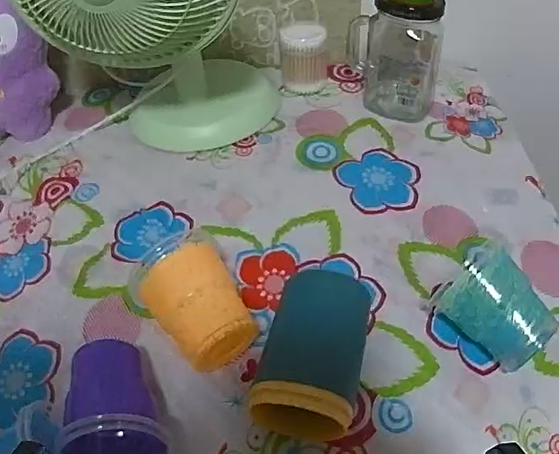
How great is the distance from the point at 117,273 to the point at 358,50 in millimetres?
429

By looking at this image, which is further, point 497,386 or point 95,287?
point 95,287

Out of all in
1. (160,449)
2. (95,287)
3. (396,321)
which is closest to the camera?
(160,449)

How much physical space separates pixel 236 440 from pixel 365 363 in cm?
10.9

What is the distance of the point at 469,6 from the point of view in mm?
590

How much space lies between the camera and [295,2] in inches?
23.19

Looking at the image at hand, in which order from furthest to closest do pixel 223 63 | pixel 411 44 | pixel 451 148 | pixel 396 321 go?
pixel 223 63, pixel 451 148, pixel 411 44, pixel 396 321

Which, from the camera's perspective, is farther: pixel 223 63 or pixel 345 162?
pixel 223 63

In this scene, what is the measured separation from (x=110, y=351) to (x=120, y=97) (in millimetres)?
408

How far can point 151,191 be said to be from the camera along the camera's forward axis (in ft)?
1.618

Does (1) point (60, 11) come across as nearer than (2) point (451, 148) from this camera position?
Yes

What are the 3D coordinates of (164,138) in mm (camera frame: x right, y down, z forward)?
(-124, -98, 534)

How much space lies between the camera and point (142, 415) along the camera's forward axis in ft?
0.903

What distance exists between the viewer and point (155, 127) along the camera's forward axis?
54.0cm

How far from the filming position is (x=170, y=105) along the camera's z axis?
55.6 cm

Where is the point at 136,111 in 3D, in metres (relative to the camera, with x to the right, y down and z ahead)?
(-0.165, -0.138, 0.565)

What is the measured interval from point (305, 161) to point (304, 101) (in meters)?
0.110

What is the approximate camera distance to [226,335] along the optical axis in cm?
32.3

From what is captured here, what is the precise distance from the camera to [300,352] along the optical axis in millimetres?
305

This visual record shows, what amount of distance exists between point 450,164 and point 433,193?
0.052 metres

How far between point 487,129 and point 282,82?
251 millimetres

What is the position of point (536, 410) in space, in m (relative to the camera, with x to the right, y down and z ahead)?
(0.192, 0.128, 0.319)

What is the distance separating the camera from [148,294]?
0.345 m
